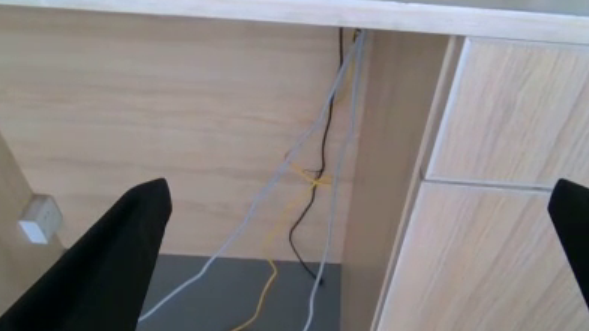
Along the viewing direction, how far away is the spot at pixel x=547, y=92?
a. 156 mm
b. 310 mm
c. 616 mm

b. 310 mm

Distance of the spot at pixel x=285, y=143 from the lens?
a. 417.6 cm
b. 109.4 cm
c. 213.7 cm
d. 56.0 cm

b. 109.4 cm

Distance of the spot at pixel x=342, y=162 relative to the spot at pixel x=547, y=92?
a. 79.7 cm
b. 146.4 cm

a. 79.7 cm

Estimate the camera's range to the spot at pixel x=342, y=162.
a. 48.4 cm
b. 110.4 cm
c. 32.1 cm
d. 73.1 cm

b. 110.4 cm

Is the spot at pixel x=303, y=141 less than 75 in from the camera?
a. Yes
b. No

a. Yes

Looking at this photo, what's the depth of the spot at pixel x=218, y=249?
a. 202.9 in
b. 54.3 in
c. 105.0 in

b. 54.3 in

